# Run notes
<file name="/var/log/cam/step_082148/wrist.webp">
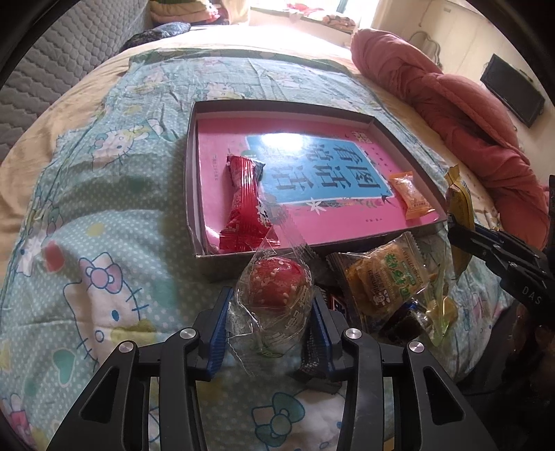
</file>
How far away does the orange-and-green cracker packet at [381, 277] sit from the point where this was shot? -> Roughly 121 millimetres from the viewpoint.
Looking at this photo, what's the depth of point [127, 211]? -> Maybe 157 millimetres.
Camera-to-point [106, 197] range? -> Looks like 156 millimetres.
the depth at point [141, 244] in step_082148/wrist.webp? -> About 143 millimetres.
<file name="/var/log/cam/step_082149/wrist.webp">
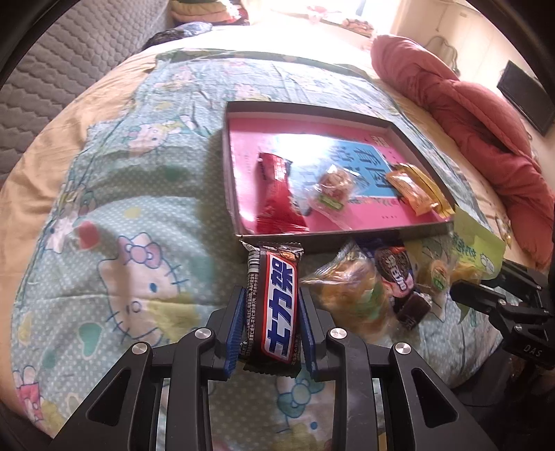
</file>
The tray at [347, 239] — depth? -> Around 166 millimetres.
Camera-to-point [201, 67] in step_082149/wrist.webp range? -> That's 375 millimetres.
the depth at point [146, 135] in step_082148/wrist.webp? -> Estimated at 208 millimetres.
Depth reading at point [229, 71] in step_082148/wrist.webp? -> Approximately 355 millimetres.
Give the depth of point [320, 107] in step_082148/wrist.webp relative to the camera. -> 276 millimetres or so.
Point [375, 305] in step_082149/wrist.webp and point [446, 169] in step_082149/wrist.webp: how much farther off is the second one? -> Looks like 208 millimetres.
